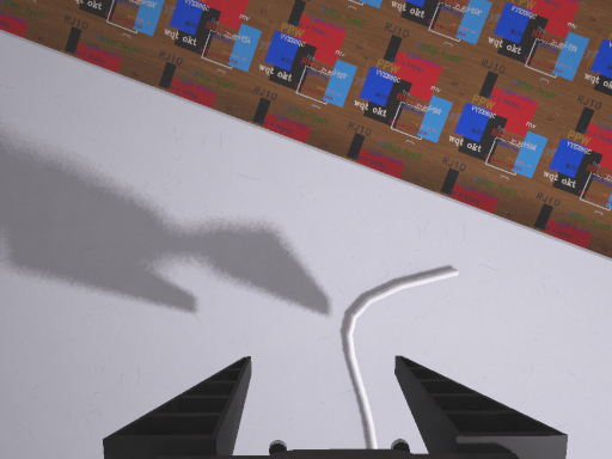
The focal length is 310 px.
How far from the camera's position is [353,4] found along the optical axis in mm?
860

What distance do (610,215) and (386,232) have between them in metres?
1.07

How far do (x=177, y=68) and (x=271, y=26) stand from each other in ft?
0.95

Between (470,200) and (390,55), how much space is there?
0.46 m

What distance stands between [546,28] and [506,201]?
482mm

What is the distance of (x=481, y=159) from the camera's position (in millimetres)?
878

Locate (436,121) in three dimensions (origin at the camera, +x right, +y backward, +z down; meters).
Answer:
(0.367, -0.874, -0.304)

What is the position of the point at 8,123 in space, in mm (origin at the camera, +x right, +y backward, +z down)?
(-176, -185, -63)

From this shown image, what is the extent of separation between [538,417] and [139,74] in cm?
107.9

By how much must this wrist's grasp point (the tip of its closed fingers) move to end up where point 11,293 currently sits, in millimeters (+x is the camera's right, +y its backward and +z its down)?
(-189, -37, -28)

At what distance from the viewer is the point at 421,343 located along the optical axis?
0.19 meters

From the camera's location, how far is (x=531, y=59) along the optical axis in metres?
0.86

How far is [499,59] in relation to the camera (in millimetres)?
861

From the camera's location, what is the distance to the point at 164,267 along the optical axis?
188 mm

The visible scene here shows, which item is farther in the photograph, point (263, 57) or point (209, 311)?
point (263, 57)

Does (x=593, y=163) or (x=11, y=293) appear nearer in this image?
(x=11, y=293)

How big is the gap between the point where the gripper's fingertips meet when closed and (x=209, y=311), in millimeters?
77

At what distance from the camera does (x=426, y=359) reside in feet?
0.62

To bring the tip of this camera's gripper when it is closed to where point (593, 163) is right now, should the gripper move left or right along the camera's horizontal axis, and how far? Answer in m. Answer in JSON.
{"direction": "right", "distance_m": 0.796}

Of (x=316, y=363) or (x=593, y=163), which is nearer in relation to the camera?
(x=316, y=363)

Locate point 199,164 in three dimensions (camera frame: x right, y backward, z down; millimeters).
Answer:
(-63, -184, -38)

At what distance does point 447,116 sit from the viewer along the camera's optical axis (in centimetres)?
87.3

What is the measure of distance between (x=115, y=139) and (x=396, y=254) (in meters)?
0.18

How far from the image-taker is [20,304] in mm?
191
